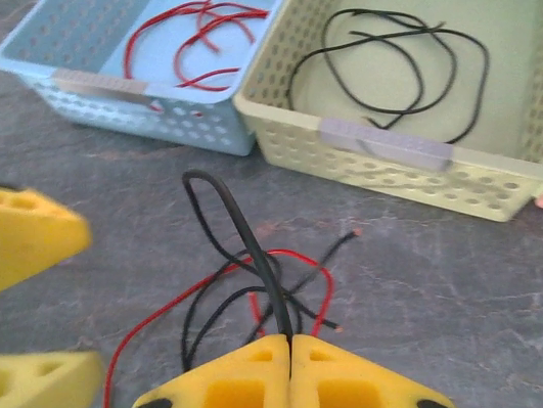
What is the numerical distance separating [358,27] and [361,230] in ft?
0.72

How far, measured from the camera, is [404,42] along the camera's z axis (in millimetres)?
377

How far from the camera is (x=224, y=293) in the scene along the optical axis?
0.956 feet

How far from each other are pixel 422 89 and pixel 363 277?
0.584ft

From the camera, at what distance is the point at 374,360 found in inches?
10.03

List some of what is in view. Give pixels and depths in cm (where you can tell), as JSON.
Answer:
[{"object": "black cable", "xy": [239, 230]}, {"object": "blue basket", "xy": [116, 91], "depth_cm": 28.6}, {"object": "green basket", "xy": [393, 148], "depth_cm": 23.0}]

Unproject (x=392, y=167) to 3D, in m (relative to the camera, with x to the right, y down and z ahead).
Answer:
(0.081, -0.025, 0.265)

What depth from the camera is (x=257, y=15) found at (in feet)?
1.39

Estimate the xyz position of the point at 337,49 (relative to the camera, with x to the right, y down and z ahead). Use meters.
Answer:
(0.065, -0.150, 0.383)

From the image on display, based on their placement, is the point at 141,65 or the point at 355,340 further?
the point at 141,65

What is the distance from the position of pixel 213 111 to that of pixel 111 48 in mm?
209

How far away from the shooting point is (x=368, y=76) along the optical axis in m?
0.36

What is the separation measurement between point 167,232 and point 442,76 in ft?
0.90

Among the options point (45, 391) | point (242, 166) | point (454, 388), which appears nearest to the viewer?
point (45, 391)

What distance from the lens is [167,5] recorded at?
456mm

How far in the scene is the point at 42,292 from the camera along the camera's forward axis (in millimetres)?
314

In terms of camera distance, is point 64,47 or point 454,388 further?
point 64,47

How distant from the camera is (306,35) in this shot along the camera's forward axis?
353 millimetres
